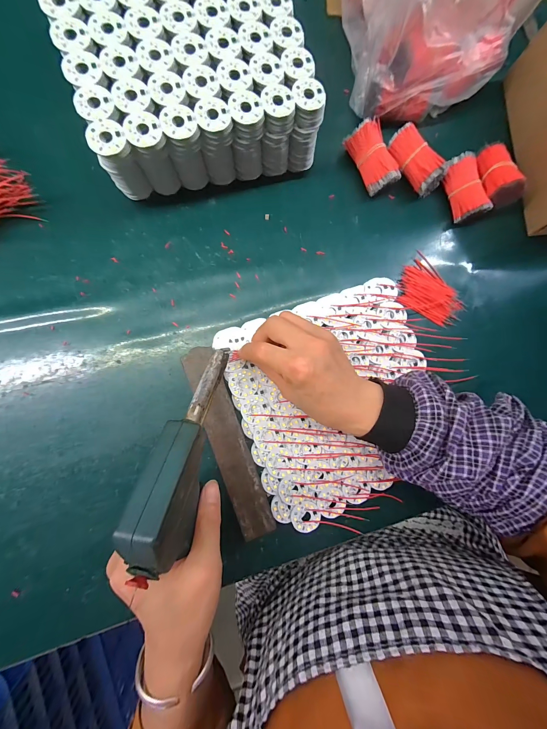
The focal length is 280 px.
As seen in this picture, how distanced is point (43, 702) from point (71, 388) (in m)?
0.591

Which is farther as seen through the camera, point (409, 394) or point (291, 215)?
point (291, 215)

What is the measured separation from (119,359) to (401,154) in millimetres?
395

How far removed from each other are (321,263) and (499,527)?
0.320 metres

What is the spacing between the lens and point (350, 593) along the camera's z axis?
0.238 m

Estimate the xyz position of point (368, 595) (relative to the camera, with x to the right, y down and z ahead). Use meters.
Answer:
(0.076, 0.185, 0.226)

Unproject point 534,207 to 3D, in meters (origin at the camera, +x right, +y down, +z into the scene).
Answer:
(0.324, -0.195, 0.350)

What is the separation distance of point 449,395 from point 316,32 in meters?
0.471

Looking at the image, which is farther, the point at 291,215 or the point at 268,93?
the point at 291,215

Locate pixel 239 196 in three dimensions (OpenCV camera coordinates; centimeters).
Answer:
(-4.0, -19.5, 32.6)

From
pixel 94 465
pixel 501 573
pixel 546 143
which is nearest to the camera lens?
pixel 501 573

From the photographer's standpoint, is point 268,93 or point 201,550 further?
point 268,93

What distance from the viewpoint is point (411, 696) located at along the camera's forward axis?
6.63 inches

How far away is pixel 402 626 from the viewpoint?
195 millimetres

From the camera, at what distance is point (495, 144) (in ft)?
1.108

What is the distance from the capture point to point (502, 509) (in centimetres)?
25.3

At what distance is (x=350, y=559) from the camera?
10.65 inches

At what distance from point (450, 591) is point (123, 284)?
39.8 centimetres

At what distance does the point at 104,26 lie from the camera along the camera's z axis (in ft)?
0.797

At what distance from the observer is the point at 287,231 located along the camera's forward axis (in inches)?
13.16

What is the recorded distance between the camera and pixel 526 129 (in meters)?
0.343

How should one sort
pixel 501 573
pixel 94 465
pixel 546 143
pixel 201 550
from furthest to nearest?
1. pixel 546 143
2. pixel 94 465
3. pixel 501 573
4. pixel 201 550

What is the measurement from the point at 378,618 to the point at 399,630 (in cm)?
1.5
